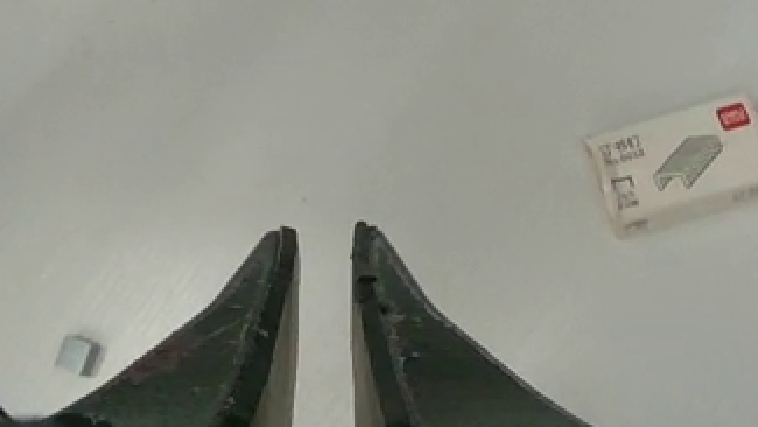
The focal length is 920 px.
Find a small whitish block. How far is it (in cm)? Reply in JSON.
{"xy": [670, 169], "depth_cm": 28.5}
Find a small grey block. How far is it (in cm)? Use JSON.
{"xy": [80, 351], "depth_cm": 33.9}
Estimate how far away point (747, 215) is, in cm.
28.8
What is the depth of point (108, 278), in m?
0.35
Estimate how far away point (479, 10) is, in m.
0.34
